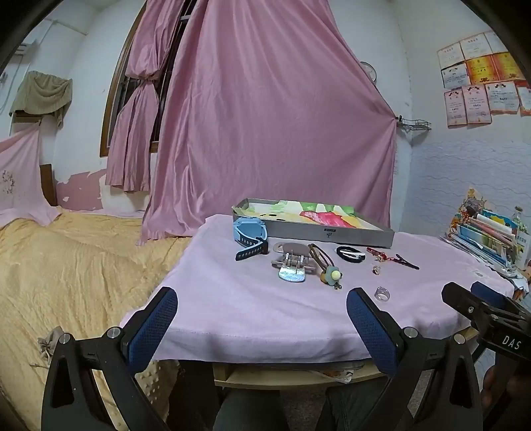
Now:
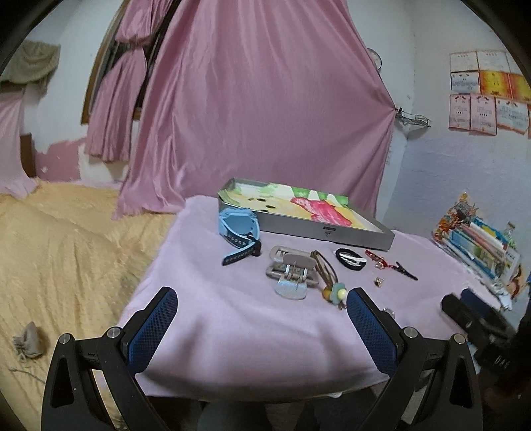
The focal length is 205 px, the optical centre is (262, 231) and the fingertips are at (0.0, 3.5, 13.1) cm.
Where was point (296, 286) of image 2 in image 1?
[296, 271]
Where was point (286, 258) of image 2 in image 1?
[284, 247]
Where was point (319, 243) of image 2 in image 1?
[322, 244]
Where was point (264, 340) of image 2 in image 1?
[266, 308]
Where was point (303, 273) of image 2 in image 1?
[300, 259]
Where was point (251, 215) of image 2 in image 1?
[259, 223]
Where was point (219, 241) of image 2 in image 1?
[234, 245]
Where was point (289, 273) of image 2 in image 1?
[288, 260]
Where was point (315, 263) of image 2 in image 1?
[310, 250]
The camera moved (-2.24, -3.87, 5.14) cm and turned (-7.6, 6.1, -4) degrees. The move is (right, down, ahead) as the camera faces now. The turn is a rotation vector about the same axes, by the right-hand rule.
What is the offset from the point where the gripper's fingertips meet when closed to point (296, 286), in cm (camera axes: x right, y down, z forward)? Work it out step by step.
Match in image 1: (296, 271)
Lens distortion: small
With the camera's turn undone = (296, 271) rotated by (7.6, -6.1, 4) degrees = (272, 244)
Parallax in y = 244 - 286 = -42 px
Pixels from centre = 244 - 231 = 13 px
Depth = (focal length × move down - pixels from centre × move ahead) / parallax = (205 × (-3.87) - 13 × 5.14) / (-42) = (-793.35 - 66.82) / (-42) = -860.17 / (-42) = 20.5 cm
Right of the camera ≈ 3.6 cm
Down from the camera ≈ 5.8 cm
From the fingertips = (right, down, depth) - fingertips = (3.6, 5.8, 20.5) - (0.0, 3.5, 13.1) = (3.6, 2.3, 7.4) cm
If I closed now, would that point be between the fingertips? no
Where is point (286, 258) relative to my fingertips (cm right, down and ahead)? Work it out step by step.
Match in image 1: (284, 247)
Lens distortion: small
With the camera's turn undone = (284, 247) rotated by (7.6, -6.1, 4) degrees = (262, 220)
Parallax in y = 220 - 258 = -38 px
Pixels from centre = 220 - 231 = -11 px
Depth = (focal length × move down - pixels from centre × move ahead) / parallax = (205 × (-3.87) - (-11) × 5.14) / (-38) = (-793.35 - (-56.54)) / (-38) = -736.81 / (-38) = 19.4 cm
Right of the camera = (x - centre x) × depth / focal length = (286 - 262) × 19.4 / 205 = 2.3 cm
Down from the camera = (y - centre y) × depth / focal length = (258 - 231) × 19.4 / 205 = 2.6 cm
From the fingertips = (right, down, depth) - fingertips = (2.3, 2.6, 19.4) - (0.0, 3.5, 13.1) = (2.3, -0.9, 6.3) cm
If I closed now, would that point be between the fingertips? no
